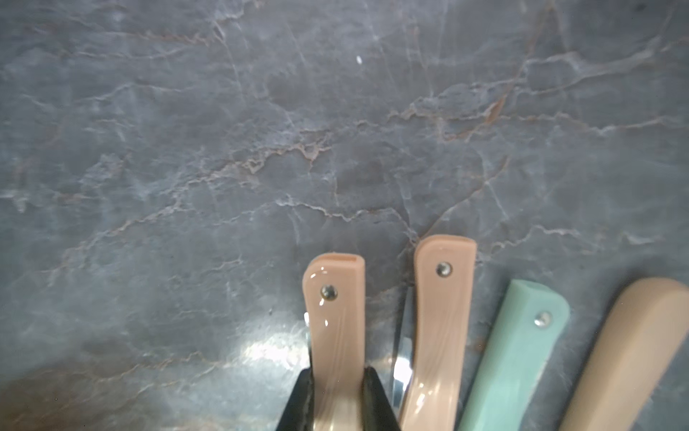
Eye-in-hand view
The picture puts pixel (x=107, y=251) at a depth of 104 millimeters.
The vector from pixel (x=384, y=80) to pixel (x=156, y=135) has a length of 90 millimeters.
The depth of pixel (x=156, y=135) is 95 millimeters.
